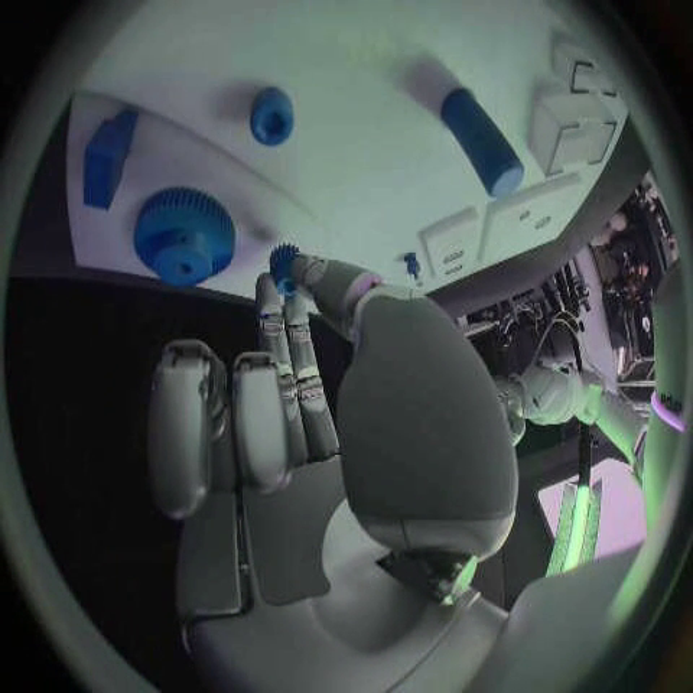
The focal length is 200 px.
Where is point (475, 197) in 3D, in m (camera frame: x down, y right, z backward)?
(-0.091, 0.102, -0.111)

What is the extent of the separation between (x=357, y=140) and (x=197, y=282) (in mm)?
113

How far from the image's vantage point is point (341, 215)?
0.374ft

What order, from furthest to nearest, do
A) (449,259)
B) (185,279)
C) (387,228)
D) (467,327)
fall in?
(467,327) → (449,259) → (387,228) → (185,279)

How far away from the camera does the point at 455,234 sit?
0.144 m

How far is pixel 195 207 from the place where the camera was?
69 millimetres

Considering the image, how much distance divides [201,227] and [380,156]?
0.093 m

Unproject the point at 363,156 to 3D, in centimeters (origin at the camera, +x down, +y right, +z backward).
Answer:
(-7.0, 1.0, -7.3)

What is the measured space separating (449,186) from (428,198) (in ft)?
0.053

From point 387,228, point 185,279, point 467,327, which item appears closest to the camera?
point 185,279

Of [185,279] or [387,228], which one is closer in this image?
[185,279]

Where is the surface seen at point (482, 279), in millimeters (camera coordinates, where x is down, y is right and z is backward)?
(-96, 254, -288)

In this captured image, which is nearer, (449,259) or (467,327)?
(449,259)

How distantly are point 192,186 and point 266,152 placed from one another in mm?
40

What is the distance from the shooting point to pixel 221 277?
13.6cm

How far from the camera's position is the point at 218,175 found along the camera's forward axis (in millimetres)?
65

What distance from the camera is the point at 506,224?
0.135 m

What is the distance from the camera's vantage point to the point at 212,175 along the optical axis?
64mm

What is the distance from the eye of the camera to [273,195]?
0.087 m

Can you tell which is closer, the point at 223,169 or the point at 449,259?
the point at 223,169

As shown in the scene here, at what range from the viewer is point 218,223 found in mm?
84

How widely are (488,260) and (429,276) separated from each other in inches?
3.68

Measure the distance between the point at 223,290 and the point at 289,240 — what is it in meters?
0.078
